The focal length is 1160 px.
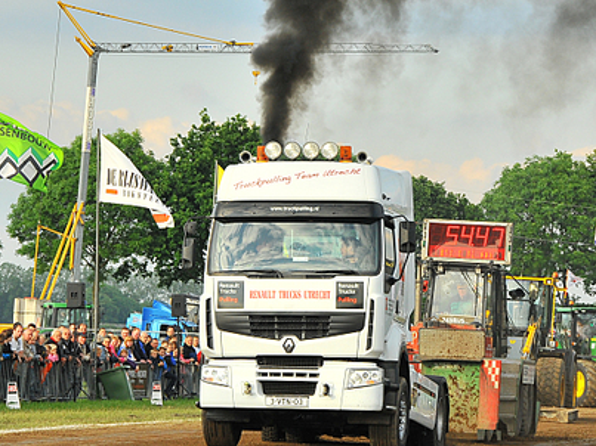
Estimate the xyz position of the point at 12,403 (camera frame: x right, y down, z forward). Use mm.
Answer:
(-5532, 3517, 22957)

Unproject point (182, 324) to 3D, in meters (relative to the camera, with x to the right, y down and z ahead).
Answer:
(-5.07, 4.46, 51.62)

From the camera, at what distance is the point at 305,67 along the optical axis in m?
22.3

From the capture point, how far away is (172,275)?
56.9m

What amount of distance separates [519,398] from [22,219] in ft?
155

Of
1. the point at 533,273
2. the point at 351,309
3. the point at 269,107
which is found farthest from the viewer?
the point at 533,273

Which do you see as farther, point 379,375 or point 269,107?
point 269,107

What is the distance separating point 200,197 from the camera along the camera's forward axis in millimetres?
57065

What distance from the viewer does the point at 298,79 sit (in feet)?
73.3

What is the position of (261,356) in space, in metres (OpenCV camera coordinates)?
(-0.48, 1.73, 15.09)

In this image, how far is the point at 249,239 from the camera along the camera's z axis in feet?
50.2

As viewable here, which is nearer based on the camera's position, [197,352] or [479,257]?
[479,257]

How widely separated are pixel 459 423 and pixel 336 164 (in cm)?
578

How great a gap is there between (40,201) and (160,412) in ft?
134

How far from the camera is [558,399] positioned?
31.1 metres

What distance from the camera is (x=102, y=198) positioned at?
35.9 m

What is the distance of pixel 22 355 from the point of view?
24371mm

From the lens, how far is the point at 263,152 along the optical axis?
54.3 feet

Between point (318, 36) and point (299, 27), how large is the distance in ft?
1.32

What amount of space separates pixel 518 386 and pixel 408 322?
4657 mm

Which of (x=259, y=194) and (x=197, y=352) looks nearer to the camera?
(x=259, y=194)

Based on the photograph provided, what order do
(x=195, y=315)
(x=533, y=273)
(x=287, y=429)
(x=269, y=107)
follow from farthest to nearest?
1. (x=533, y=273)
2. (x=195, y=315)
3. (x=269, y=107)
4. (x=287, y=429)

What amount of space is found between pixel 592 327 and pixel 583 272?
38145 millimetres
